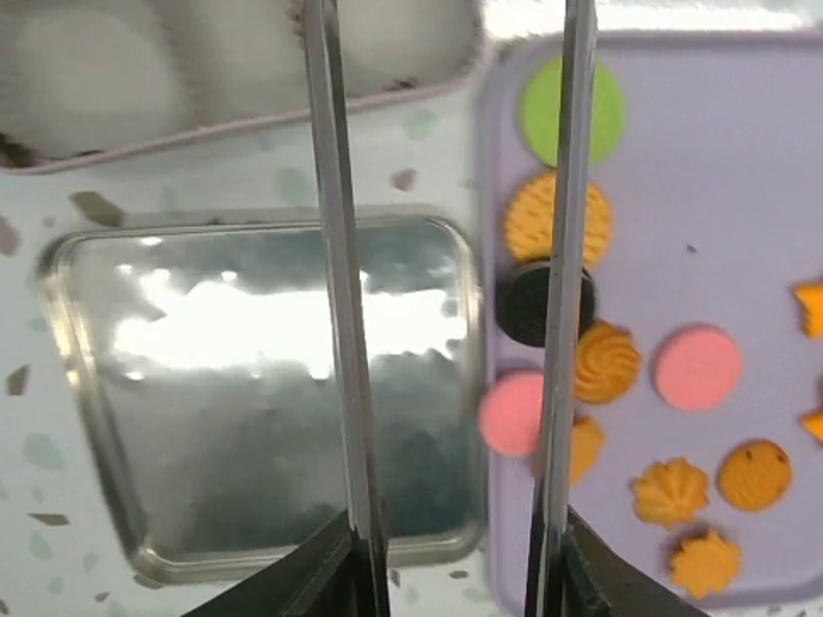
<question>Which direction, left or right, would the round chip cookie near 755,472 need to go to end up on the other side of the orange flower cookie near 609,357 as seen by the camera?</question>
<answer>left</answer>
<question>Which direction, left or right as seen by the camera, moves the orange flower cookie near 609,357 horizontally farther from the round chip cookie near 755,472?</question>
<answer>left</answer>
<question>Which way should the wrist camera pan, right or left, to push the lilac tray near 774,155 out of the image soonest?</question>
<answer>left</answer>
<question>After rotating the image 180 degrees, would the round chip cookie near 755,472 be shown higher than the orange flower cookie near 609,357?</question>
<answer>yes</answer>
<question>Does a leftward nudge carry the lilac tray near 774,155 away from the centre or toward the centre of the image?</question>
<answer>toward the centre</answer>
